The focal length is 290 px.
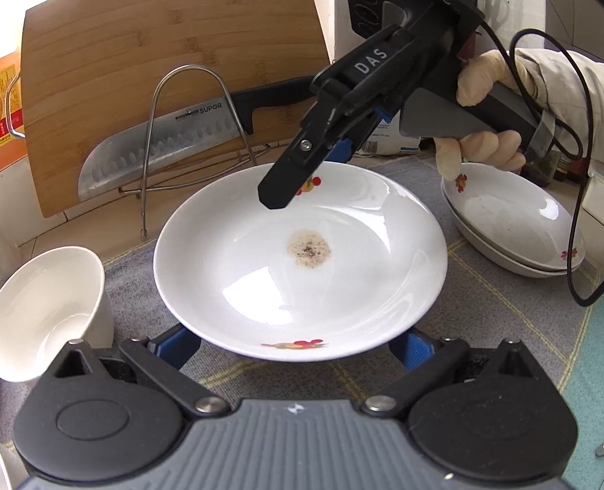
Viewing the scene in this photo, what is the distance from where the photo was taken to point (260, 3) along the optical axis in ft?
0.80

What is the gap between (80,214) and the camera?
0.29 m

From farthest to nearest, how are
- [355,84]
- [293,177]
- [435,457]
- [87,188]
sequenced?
[87,188], [293,177], [355,84], [435,457]

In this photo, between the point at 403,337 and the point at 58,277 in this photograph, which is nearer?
the point at 403,337

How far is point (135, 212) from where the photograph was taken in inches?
11.32

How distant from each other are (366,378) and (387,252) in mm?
81

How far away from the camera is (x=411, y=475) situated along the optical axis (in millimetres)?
37

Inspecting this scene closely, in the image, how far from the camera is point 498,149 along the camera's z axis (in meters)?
0.15

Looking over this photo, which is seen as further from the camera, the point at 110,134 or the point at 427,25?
the point at 110,134

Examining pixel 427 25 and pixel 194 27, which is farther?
pixel 194 27

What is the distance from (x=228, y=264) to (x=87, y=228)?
226 millimetres

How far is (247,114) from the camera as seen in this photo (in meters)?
0.26

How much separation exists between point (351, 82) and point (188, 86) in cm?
20.3

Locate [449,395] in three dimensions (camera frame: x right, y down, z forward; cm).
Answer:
(3.6, 3.7, 5.7)

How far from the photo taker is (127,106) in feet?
0.69

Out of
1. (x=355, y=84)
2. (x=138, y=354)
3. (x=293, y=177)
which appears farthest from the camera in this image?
(x=293, y=177)

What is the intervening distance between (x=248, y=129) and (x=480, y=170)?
27.3 centimetres

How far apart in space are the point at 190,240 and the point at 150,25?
23.4 centimetres

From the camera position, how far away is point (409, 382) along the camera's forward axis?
0.07 meters

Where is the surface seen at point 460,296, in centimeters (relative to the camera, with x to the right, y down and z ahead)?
(12.3, 4.0, 19.8)

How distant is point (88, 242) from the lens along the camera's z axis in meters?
0.25

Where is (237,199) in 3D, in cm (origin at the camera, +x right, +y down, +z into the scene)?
(-4.7, -3.3, 20.7)

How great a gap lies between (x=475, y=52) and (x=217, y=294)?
0.58m
